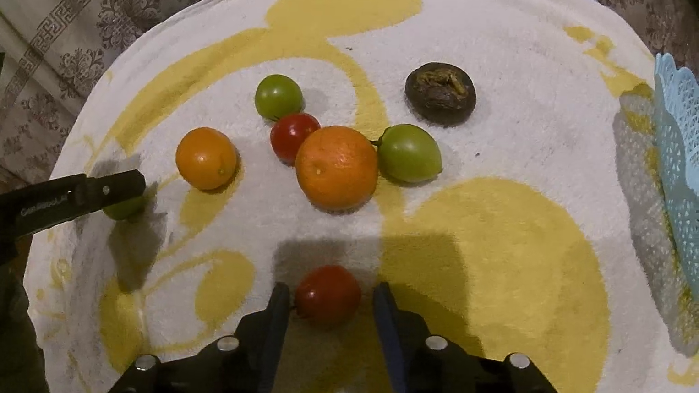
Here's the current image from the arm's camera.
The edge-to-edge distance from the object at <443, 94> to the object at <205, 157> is 0.101 m.
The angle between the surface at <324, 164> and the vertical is 68 degrees.
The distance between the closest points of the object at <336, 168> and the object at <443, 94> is 0.039 m.
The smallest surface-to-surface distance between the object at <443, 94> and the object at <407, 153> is 0.019 m.
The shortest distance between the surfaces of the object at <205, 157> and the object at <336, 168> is 0.048 m.
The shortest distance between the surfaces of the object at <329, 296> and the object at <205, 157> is 0.077 m.
